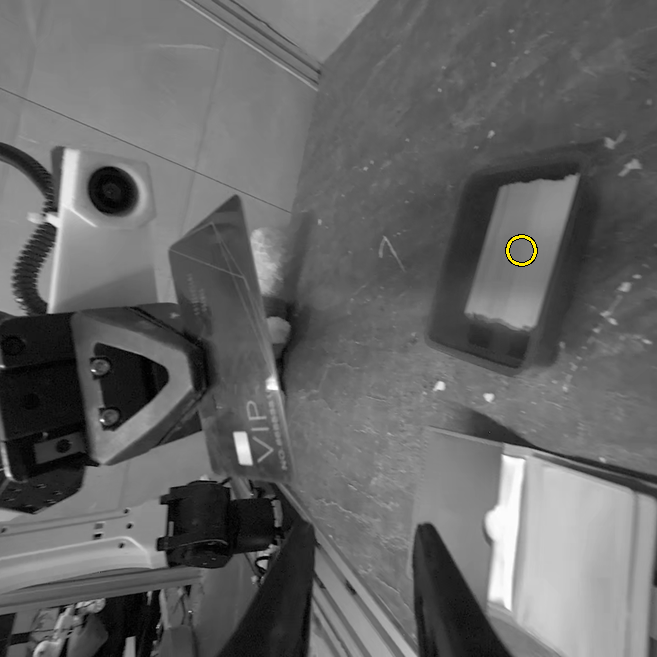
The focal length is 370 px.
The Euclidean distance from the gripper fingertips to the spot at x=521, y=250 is 194 mm.
